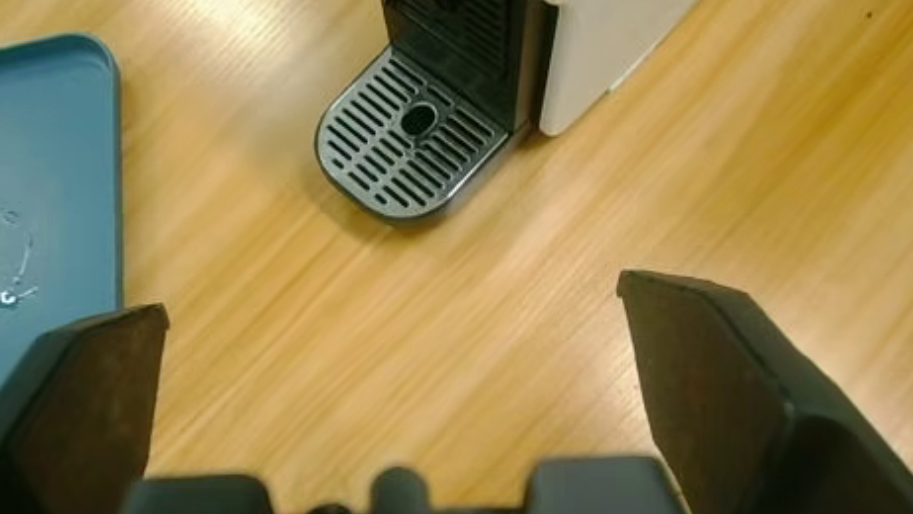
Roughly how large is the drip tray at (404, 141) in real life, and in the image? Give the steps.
True span ≈ 7.3 cm
Edge pixels: (349, 194), (451, 92)
Span in pixels = sqrt((451 - 349)^2 + (194 - 92)^2) = 144 px
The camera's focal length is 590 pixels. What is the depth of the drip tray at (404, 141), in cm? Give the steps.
Depth = focal length * true span / span in pixels = 590 * 7.3 / 144 = 29.9 cm
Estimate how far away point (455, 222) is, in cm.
31.0
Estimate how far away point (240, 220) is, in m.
0.328
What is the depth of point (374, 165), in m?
0.295
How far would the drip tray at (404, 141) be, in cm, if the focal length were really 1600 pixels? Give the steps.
Depth = focal length * true span / span in pixels = 1600 * 7.3 / 144 = 81.1 cm
